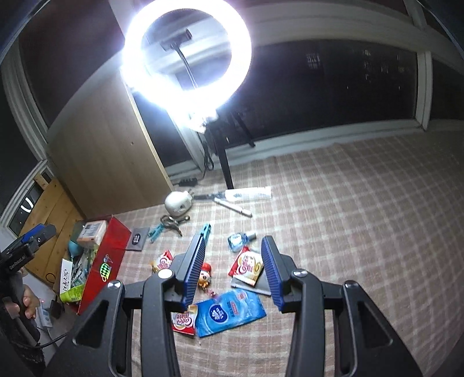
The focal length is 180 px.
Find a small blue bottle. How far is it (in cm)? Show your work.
Position in the image: (239, 239)
Edge pixels: (228, 244), (256, 237)
Apparent size = √((256 − 228)² + (244 − 237)²) = 29 px
Actual size ≈ 5.8 cm
Depth = focal length × actual size ÷ apparent size = 180 × 5.8 ÷ 29 = 36.0 cm
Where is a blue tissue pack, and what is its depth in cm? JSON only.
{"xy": [229, 313], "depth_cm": 25.0}
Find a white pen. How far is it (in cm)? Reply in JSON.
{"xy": [235, 207], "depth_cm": 40.9}
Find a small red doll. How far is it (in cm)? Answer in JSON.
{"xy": [205, 277], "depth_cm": 30.4}
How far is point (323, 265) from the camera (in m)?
0.258
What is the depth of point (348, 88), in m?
0.385
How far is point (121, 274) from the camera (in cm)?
37.5
